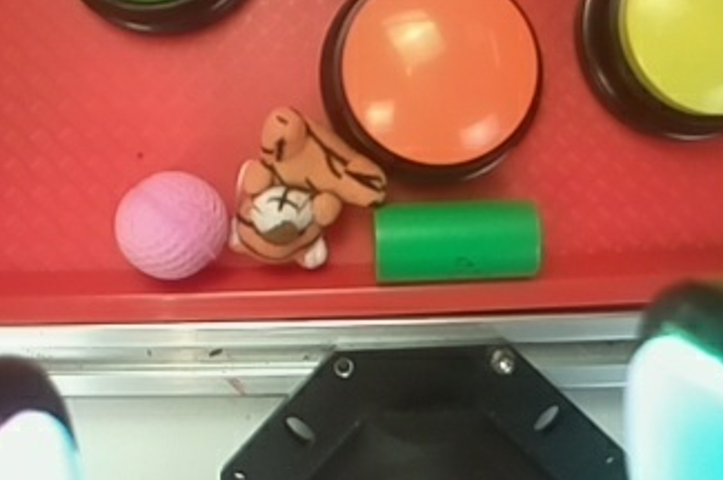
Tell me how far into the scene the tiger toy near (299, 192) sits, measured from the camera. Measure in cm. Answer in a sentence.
The camera sees the tiger toy near (299, 192) at a depth of 27.2 centimetres.
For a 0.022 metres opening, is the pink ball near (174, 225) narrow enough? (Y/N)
N
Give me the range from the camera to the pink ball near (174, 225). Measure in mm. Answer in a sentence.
The range from the camera to the pink ball near (174, 225) is 264 millimetres.
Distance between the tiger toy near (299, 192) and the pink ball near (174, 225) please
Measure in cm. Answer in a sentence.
The 3D distance between the tiger toy near (299, 192) and the pink ball near (174, 225) comes to 4.6 centimetres.
